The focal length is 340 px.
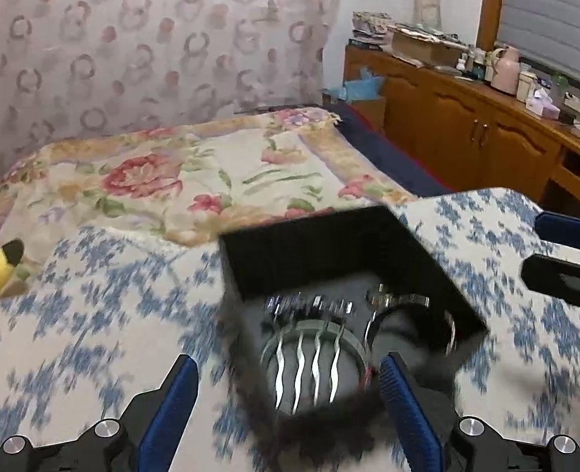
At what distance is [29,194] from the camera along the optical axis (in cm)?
83.5

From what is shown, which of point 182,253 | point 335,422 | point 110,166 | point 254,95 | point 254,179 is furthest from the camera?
point 254,95

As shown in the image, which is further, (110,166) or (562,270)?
(110,166)

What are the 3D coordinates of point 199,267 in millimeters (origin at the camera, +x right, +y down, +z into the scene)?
(-74, 25, 274)

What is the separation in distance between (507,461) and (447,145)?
1.685 meters

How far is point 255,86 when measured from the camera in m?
1.962

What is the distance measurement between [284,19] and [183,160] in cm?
129.7

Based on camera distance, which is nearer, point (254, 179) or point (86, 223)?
point (86, 223)

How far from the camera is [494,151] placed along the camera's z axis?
4.130 feet

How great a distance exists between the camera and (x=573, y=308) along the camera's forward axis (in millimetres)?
250

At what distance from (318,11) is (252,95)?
2.230 ft

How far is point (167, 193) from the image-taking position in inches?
34.94

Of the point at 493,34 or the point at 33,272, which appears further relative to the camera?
the point at 493,34

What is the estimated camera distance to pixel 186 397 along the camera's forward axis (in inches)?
3.87

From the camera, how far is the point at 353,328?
0.760ft

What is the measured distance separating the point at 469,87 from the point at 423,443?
64.53 inches

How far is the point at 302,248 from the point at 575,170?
1338 mm

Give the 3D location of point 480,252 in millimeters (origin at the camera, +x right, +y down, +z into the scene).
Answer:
(191, 12, 307)

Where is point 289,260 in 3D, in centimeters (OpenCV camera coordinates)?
(0.0, 1.8, 24.5)

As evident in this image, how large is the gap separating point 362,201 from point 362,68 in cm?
147.2

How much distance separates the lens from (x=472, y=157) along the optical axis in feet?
4.509

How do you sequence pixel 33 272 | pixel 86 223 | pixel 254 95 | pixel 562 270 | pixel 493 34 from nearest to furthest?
pixel 562 270 → pixel 33 272 → pixel 86 223 → pixel 493 34 → pixel 254 95

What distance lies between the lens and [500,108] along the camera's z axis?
3.876 ft
